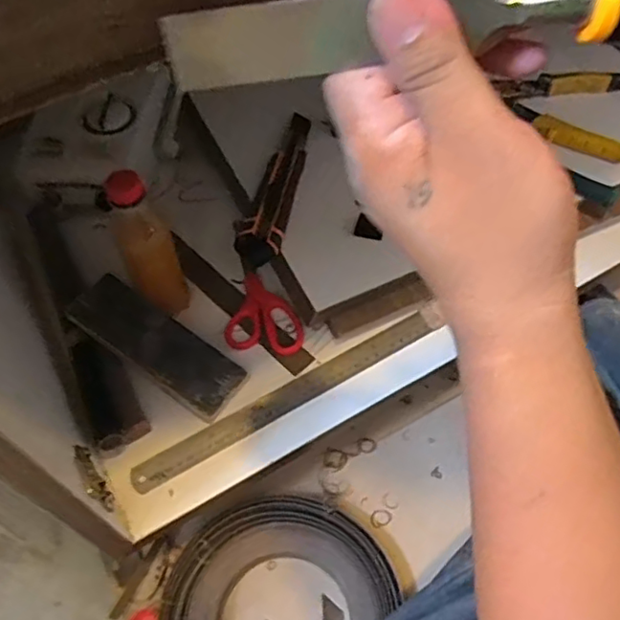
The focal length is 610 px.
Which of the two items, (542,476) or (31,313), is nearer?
(542,476)

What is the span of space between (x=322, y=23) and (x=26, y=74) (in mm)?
97

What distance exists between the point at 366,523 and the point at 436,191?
1.726 feet

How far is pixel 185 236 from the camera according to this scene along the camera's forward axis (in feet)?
2.252

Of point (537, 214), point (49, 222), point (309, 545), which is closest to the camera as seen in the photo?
point (537, 214)

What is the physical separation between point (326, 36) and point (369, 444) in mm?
556

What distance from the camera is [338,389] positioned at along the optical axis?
1.891 ft

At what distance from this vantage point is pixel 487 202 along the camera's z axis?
0.633 ft

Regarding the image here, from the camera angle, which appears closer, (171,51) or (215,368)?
(171,51)

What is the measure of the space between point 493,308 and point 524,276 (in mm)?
15

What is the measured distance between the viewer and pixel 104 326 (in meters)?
0.576

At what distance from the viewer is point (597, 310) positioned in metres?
0.681

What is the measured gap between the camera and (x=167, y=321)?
23.06 inches

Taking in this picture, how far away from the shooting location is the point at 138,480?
21.33 inches

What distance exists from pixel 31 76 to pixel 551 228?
0.174m

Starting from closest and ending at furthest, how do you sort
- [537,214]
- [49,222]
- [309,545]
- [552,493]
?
[537,214]
[552,493]
[309,545]
[49,222]

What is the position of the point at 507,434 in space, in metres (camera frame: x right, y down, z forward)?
(0.072, 0.045, 0.220)

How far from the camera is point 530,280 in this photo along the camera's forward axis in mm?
203

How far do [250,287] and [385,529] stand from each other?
0.971ft

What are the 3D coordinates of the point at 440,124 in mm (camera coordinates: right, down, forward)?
(42, -59, 194)

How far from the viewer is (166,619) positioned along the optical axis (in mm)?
576

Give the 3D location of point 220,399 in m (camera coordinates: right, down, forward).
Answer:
(-0.083, 0.083, 0.560)

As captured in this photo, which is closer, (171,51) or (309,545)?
(171,51)
